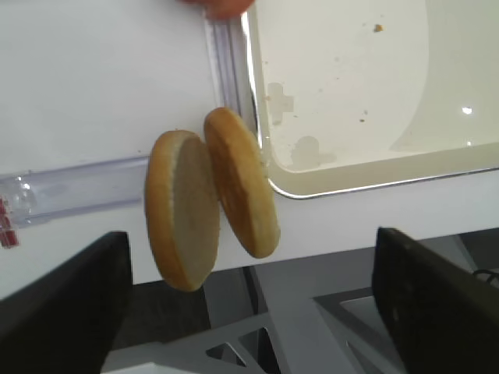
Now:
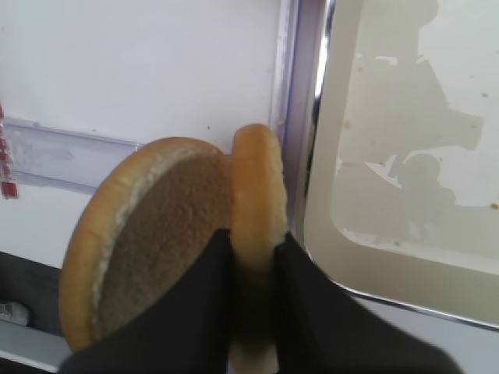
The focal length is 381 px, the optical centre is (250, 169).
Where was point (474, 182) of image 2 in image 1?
[347, 110]
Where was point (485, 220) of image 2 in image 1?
[360, 130]
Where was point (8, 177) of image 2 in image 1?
[9, 226]
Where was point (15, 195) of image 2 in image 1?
[15, 243]
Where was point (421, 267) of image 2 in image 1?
[337, 173]
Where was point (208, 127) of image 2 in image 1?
[176, 128]
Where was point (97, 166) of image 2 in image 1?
[93, 187]
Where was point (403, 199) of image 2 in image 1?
[314, 134]
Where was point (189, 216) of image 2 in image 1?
[195, 178]
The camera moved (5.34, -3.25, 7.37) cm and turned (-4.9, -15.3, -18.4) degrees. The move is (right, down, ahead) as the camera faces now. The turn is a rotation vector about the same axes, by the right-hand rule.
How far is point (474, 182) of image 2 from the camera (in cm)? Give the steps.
In image 1: (347, 110)
Lens distortion: small
Without the rotation = (347, 110) rotated by (4.9, 15.3, 18.4) degrees = (489, 124)
Shift in y = 124 - 182 = -58 px
Pixels from centre = 124 - 169 = -45 px
Depth = (focal length × move down - pixels from centre × move ahead) / shift = (381 × (-3.25) - (-45) × 7.37) / (-58) = (-1238.25 - (-331.65)) / (-58) = -906.6 / (-58) = 15.6 cm
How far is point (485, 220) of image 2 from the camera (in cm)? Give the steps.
In image 1: (360, 130)
Lens distortion: small
Without the rotation = (360, 130) rotated by (4.9, 15.3, 18.4) degrees = (496, 150)
Shift in y = 150 - 220 = -70 px
Pixels from centre = 150 - 169 = -19 px
Depth = (focal length × move down - pixels from centre × move ahead) / shift = (381 × (-3.25) - (-19) × 7.37) / (-70) = (-1238.25 - (-140.03)) / (-70) = -1098.22 / (-70) = 15.7 cm
